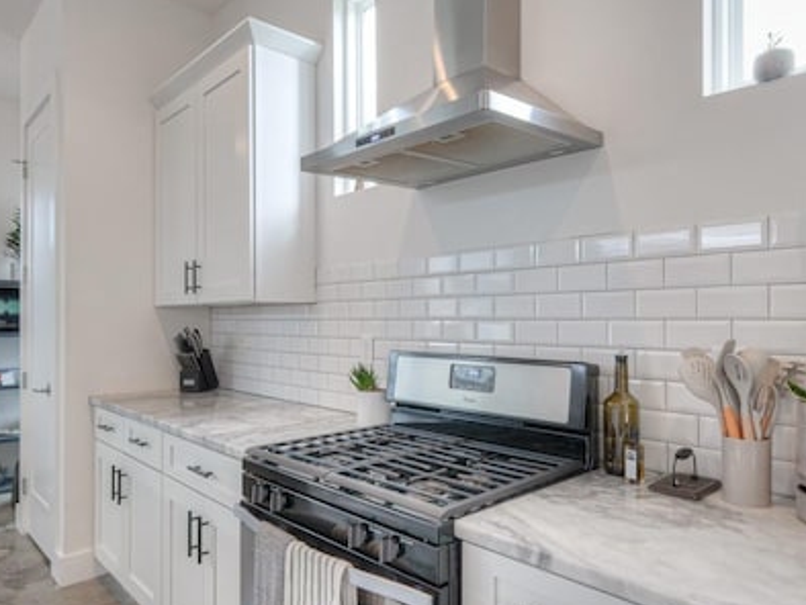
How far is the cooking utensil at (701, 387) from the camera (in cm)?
128.5
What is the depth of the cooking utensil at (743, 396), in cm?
124.5
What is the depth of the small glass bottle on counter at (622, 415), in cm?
148.0
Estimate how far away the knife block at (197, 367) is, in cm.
309.7
